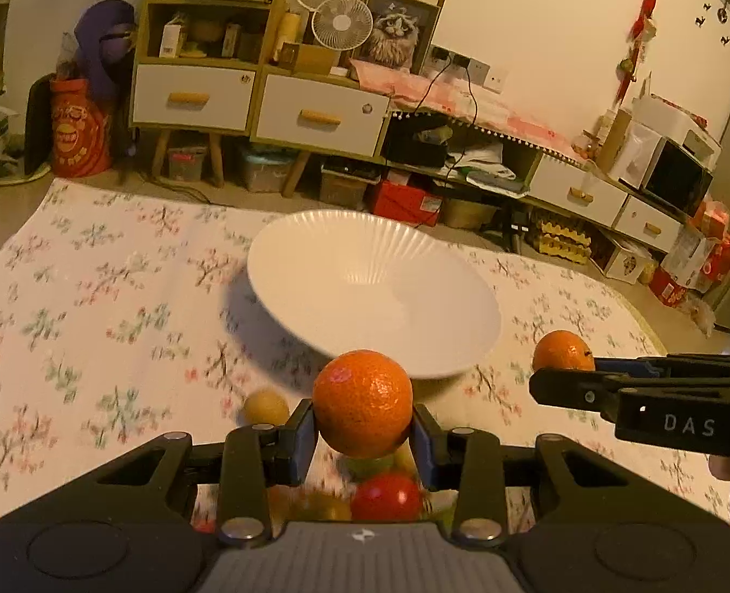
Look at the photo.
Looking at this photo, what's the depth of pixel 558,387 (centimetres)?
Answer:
17.0 cm.
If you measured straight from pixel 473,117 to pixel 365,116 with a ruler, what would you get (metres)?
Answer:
0.339 m.
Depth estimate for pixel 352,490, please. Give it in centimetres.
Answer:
21.5 cm.
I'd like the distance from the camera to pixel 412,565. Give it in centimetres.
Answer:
5.0 cm.
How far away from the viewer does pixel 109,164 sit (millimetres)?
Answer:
1144 mm.
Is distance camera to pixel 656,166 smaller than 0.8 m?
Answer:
No.
